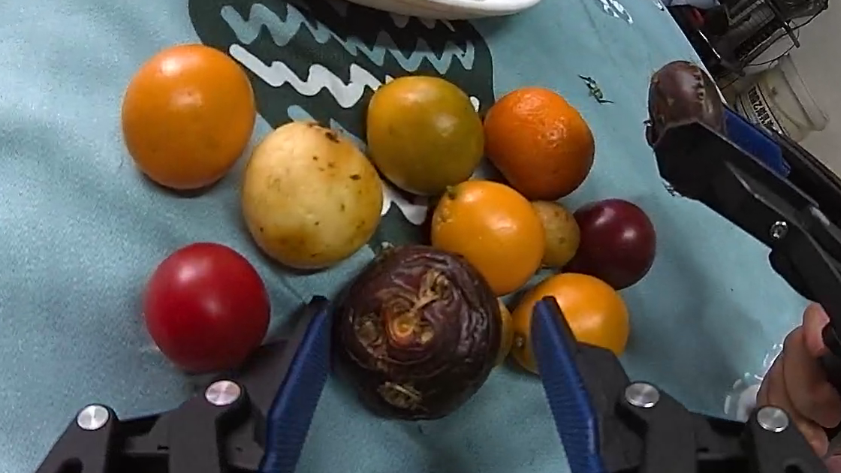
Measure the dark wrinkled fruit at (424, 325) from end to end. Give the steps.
True span ≈ 4.1 cm
Opposite edges: (356, 384), (483, 276)
Span in pixels = √((483 - 356)² + (384 - 276)²) = 167 px
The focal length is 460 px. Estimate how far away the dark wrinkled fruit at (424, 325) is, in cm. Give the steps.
Depth = focal length · true span / span in pixels = 460 · 4.1 / 167 = 11.3 cm
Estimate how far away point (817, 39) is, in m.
0.995
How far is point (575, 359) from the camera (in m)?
0.088
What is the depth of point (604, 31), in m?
0.318
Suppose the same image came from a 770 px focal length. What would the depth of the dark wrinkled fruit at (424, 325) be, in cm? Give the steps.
Depth = focal length · true span / span in pixels = 770 · 4.1 / 167 = 18.9 cm
